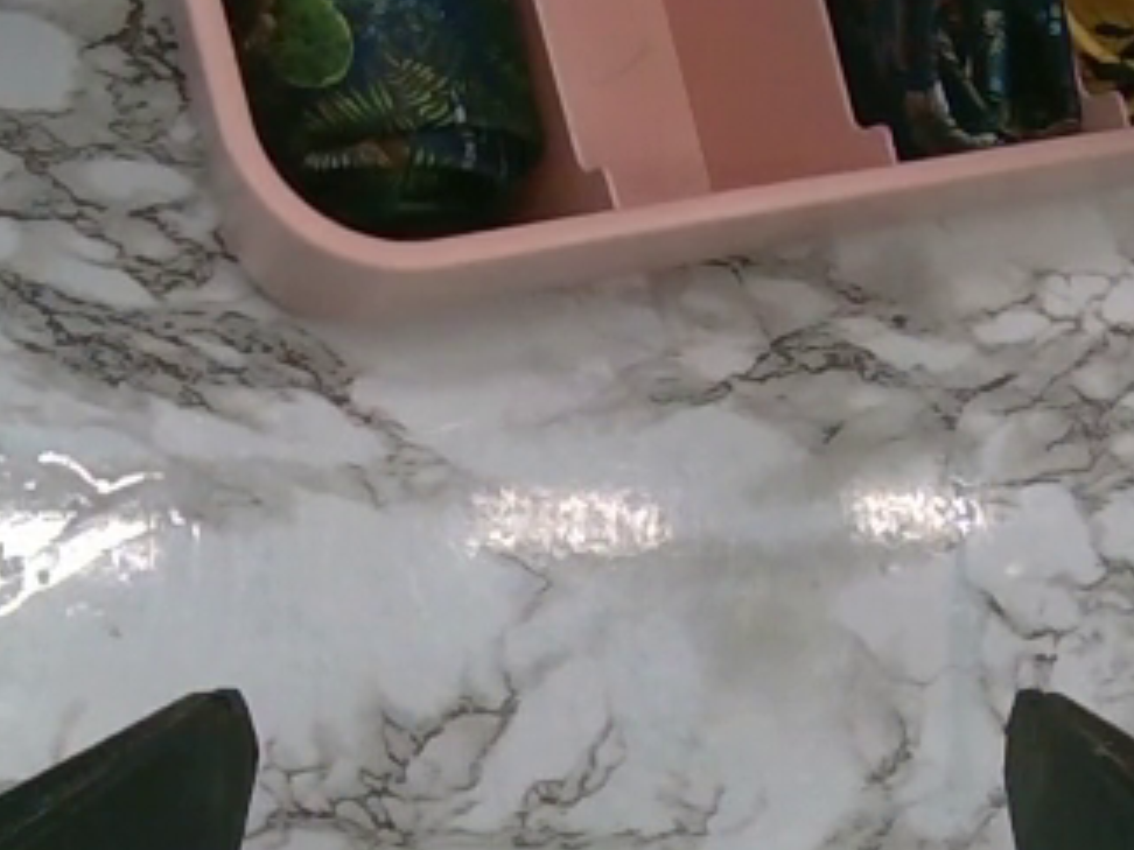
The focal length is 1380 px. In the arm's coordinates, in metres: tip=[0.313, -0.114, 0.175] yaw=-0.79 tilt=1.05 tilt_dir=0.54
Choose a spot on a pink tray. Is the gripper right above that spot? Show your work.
Pink tray: pixel (705, 127)
Going straight down, the gripper lands at: (367, 728)
Error right in the picture ~ 0.074 m
Error up in the picture ~ 0.142 m
Picture right, in the arm's axes = (cos(yaw), sin(yaw)) = (cos(-0.79), sin(-0.79)) = (0.704, -0.710)
Picture up, in the arm's axes = (-sin(yaw), cos(yaw)) = (0.710, 0.704)
Move = error right * picture right + error up * picture up = 0.074 * (0.704, -0.710) + 0.142 * (0.710, 0.704) = (0.153, 0.047) m
New position = tip + move = (0.313, -0.114) + (0.153, 0.047) = (0.466, -0.067) m
Distance to move = sqrt(0.153**2 + 0.047**2) = 0.160 m
Lined up (within 0.02 m)? 0.160 >= 0.02, so no
